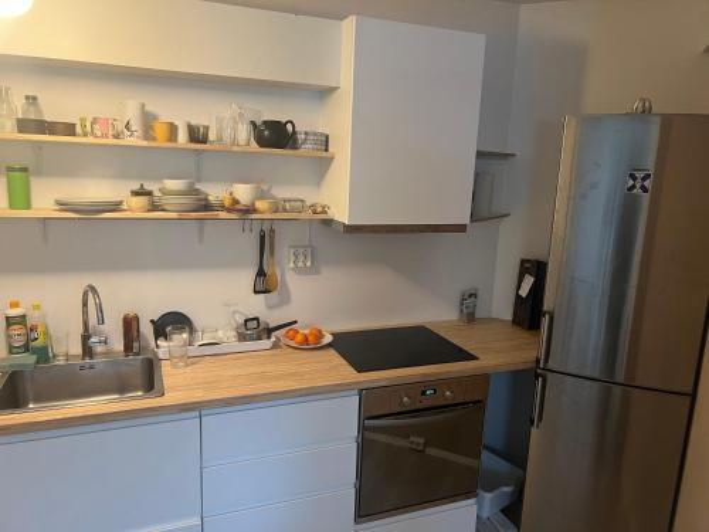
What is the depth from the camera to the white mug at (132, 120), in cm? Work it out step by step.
Edges: (134, 100), (134, 140)
Real size parallel to the image plane ≈ 14.1 cm
Size in pixels = 140 - 100 = 40 px
Focal length ≈ 530 px
Distance from the camera = focal length · real size / size in pixels = 530 · 14.1 / 40 = 186.8 cm
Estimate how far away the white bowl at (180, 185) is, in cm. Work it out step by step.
Edges: (162, 184), (195, 185)
Real size parallel to the image plane ≈ 12.0 cm
Size in pixels = √((195 - 162)² + (185 - 184)²) = 33 px
Distance from the camera = focal length · real size / size in pixels = 530 · 12.0 / 33 = 192.7 cm
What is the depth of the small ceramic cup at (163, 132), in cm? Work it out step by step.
Edges: (151, 131), (176, 131)
Real size parallel to the image plane ≈ 8.6 cm
Size in pixels = 176 - 151 = 25 px
Distance from the camera = focal length · real size / size in pixels = 530 · 8.6 / 25 = 182.3 cm
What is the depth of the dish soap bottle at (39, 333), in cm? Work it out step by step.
Edges: (35, 302), (41, 363)
Real size parallel to the image plane ≈ 22.6 cm
Size in pixels = √((41 - 35)² + (363 - 302)²) = 61 px
Distance from the camera = focal length · real size / size in pixels = 530 · 22.6 / 61 = 196.4 cm
